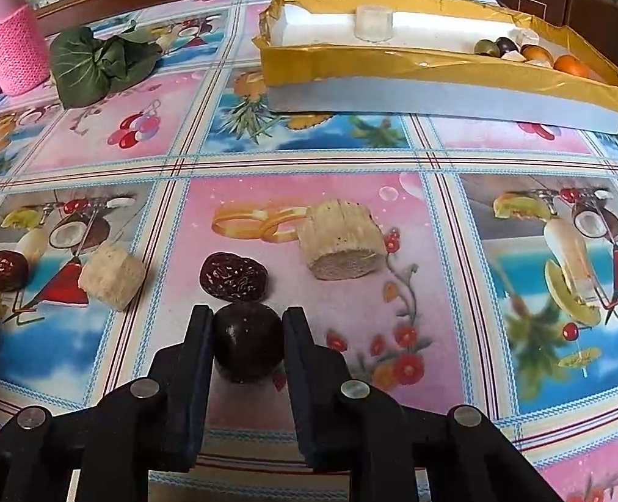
For this image, determine the depth of the gold-rimmed box at 444,65. Answer in mm. Answer in JSON.
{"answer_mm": 192}

Please estimate how far the spot at 524,109 lies from the dark round plum at 248,342. Answer in mm. Answer in JSON.
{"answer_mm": 233}

Is the spot at 289,88 further away from the camera than the dark round plum at 248,342? Answer in JSON.
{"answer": true}

In terms of distance from the camera, does the spot at 524,109 exceed the spot at 66,0? Answer in JSON.
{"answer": false}

How far back from the lens is the spot at 164,449 in mm? Answer in JSON.
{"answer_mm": 65}

